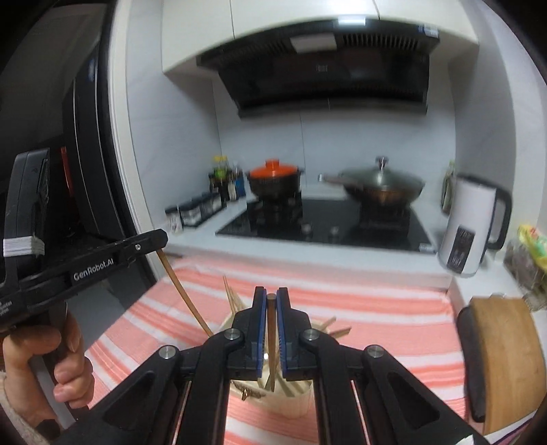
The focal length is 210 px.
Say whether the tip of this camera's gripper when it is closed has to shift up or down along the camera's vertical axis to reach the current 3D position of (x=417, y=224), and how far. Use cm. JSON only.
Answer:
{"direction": "up", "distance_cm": 7.8}

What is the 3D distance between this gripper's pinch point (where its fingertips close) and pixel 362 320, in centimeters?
33.7

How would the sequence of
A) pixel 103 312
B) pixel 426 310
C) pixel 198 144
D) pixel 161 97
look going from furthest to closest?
pixel 103 312
pixel 198 144
pixel 161 97
pixel 426 310

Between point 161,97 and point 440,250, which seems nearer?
point 440,250

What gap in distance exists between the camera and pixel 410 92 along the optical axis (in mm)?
509

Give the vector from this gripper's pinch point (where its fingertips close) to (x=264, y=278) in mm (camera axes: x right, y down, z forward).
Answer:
(-15, 71, 403)

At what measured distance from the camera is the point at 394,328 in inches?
13.24

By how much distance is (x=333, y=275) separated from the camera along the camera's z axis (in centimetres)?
48.3

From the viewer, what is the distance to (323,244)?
56.4 centimetres

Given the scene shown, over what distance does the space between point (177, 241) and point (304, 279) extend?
46.2 centimetres

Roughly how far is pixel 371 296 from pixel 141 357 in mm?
526

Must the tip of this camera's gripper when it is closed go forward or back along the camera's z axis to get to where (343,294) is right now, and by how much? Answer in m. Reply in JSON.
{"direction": "forward", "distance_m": 0.314}

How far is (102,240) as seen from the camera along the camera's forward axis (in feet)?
2.989

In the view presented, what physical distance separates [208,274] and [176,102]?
717 millimetres

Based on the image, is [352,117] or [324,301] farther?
[352,117]

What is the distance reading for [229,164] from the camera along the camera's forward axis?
1.044 meters

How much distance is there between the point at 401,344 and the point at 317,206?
1.964 feet

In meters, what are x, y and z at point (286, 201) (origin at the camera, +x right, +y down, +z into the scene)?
(0.057, -0.124, 0.732)

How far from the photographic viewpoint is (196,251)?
0.643 metres

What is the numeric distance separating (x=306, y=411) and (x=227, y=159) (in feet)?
3.474

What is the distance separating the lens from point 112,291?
60.33 inches

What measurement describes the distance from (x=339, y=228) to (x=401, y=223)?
0.697ft

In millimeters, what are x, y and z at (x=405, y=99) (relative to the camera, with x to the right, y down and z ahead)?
(515, -519, 546)

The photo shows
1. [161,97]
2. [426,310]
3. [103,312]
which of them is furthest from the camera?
[103,312]

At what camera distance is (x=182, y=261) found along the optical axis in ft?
2.090

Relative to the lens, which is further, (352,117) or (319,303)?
(352,117)

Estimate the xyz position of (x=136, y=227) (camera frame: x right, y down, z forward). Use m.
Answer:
(-0.480, -0.033, 0.647)
